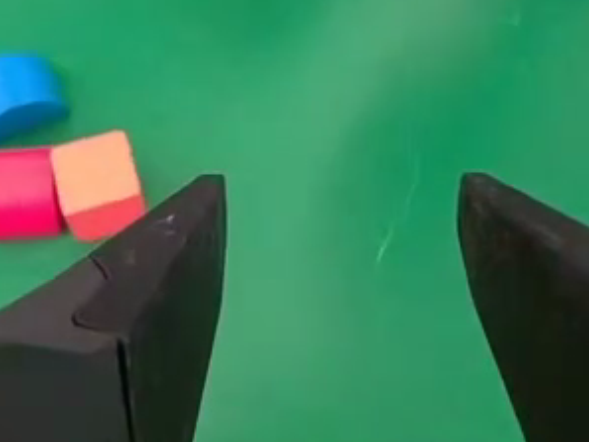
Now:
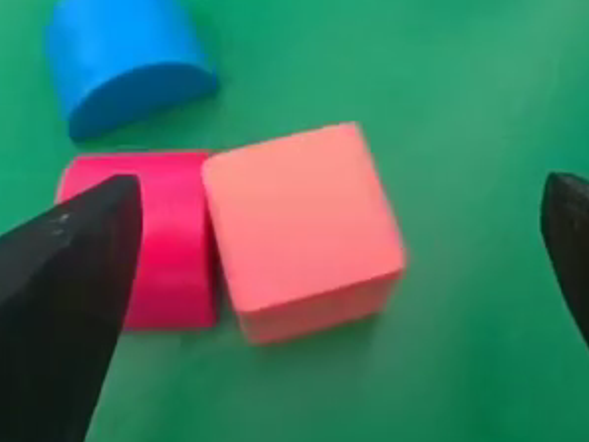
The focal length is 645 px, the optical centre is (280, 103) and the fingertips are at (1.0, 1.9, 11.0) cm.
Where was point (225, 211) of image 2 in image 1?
[60, 175]
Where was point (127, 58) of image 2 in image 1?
[13, 100]
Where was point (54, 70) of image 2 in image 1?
out of view
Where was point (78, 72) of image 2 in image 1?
out of view
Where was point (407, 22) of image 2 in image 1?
[181, 76]
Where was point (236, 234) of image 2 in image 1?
[65, 186]
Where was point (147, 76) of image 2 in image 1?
[25, 109]
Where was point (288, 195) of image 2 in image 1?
[89, 165]
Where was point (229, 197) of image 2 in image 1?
[61, 168]
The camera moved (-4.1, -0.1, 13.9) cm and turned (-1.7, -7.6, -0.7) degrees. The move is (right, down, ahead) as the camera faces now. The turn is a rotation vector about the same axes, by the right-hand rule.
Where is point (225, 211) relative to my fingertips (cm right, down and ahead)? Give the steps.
Match in image 1: (60, 175)
Lens distortion: small
With the camera's turn undone = (60, 175) rotated by (1.7, 7.6, 0.7) degrees = (152, 151)
Disparity in x = 152 - 225 = -73 px
Pixels from centre = 152 - 280 = -128 px
Depth = (focal length · move right - pixels from centre · move ahead) / disparity = (645 · (-4.1) - (-128) · 13.9) / (-73) = (-2644.5 - (-1779.2)) / (-73) = -865.3 / (-73) = 11.9 cm
Right of the camera = (x - centre x) · depth / focal length = (225 - 280) · 11.9 / 645 = -1.0 cm
Down from the camera = (y - centre y) · depth / focal length = (211 - 103) · 11.9 / 645 = 2.0 cm
Offset = (right, down, depth) - fingertips = (-1.0, 2.0, 11.9) - (1.0, 1.9, 11.0) = (-2.0, 0.1, 0.9) cm
Between the fingers? maybe
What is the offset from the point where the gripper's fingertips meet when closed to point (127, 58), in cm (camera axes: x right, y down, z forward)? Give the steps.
Match in image 1: (13, 100)
Lens distortion: small, but the parallax is too slight for a reliable depth
Estimated depth ≈ 14.1 cm
Right of the camera = (x - centre x) · depth / focal length = (127 - 280) · 14.1 / 645 = -3.3 cm
Down from the camera = (y - centre y) · depth / focal length = (58 - 103) · 14.1 / 645 = -1.0 cm
Offset = (right, down, depth) - fingertips = (-3.3, -1.0, 14.1) - (1.0, 1.9, 11.0) = (-4.3, -2.9, 3.1) cm
Between the fingers? no
